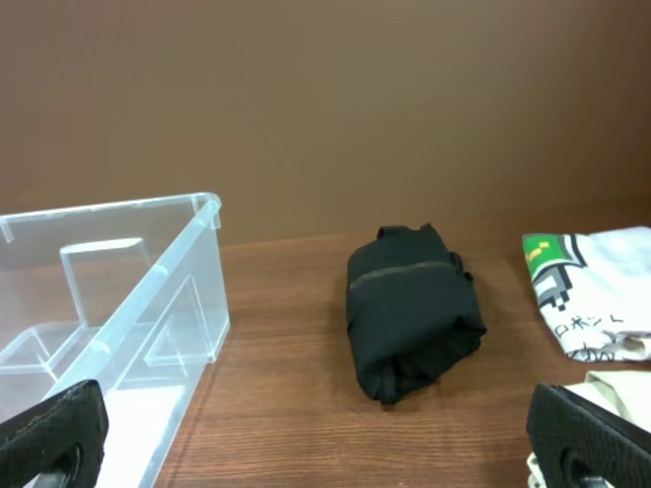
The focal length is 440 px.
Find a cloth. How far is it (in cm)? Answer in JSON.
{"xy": [415, 323], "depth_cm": 32.0}
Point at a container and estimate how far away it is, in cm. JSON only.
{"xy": [75, 293], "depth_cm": 46.6}
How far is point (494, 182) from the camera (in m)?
0.599
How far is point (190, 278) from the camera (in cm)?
35.2
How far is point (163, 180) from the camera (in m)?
0.608
